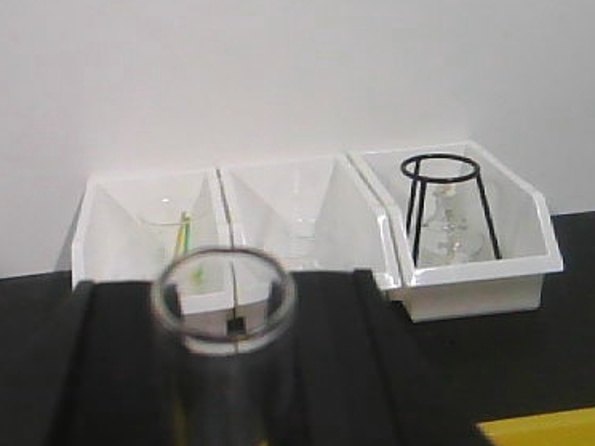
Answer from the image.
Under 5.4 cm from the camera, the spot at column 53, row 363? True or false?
false

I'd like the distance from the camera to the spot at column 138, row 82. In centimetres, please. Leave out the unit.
88.1

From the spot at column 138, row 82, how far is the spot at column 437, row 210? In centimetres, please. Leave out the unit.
36.1

